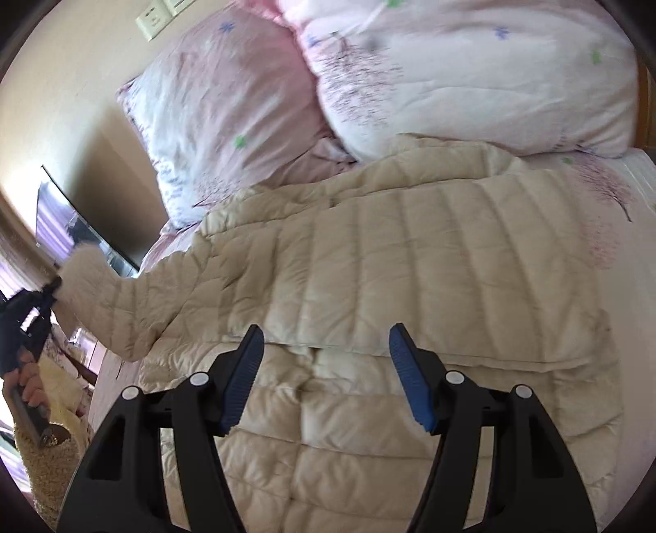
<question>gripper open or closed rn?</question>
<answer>Open, nothing between the fingers</answer>
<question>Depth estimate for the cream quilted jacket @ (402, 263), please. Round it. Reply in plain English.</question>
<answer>About 0.22 metres.</answer>
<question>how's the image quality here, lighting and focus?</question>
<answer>The scene is brightly lit and mostly clear, though a bit soft, with the far left edge looking distorted.</answer>
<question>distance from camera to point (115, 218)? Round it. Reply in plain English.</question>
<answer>It's roughly 0.69 metres from the lens.</answer>
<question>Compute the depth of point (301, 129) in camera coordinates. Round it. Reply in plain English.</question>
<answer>It's about 0.34 metres away.</answer>
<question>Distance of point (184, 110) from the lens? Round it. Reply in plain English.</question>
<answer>The depth is 0.31 metres.</answer>
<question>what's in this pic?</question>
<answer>A cream quilted garment lies partly folded on a bed with tree-print pillows, with black gripper fingers in the foreground and a person's hand holding a black device at the left.</answer>
